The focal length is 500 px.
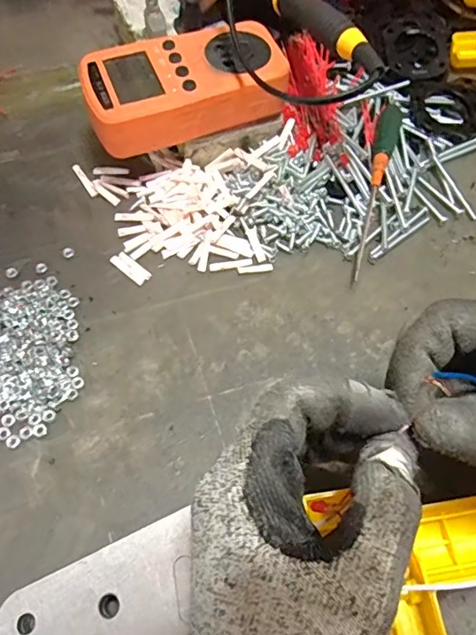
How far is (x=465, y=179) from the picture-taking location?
365 mm

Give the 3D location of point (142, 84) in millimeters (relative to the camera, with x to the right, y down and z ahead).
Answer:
(-59, -144, 307)

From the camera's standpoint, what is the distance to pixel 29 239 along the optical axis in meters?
0.329

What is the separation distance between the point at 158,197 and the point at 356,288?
0.144 metres

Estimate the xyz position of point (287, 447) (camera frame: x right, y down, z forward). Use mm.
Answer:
(16, 43, 164)

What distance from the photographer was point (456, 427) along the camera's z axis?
7.09 inches

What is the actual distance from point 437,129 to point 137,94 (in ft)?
0.736

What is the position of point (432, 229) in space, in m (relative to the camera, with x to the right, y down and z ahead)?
(0.134, -0.061, 0.343)

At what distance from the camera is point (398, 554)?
0.151 meters

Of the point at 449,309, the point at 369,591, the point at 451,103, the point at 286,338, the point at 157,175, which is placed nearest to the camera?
the point at 369,591

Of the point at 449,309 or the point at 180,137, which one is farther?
the point at 180,137

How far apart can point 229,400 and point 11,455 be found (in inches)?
4.70

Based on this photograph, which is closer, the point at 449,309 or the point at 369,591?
the point at 369,591

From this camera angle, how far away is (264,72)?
1.020ft

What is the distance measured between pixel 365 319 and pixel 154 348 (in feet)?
0.431

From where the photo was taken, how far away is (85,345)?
0.965 ft

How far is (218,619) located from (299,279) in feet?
0.702

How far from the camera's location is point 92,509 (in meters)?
0.252

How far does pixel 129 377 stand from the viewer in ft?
0.939

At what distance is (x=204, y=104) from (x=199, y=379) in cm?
16.9

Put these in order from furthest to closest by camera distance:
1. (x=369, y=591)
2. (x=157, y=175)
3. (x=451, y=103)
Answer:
1. (x=451, y=103)
2. (x=157, y=175)
3. (x=369, y=591)

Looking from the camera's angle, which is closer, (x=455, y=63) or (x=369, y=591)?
(x=369, y=591)

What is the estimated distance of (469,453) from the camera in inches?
7.04
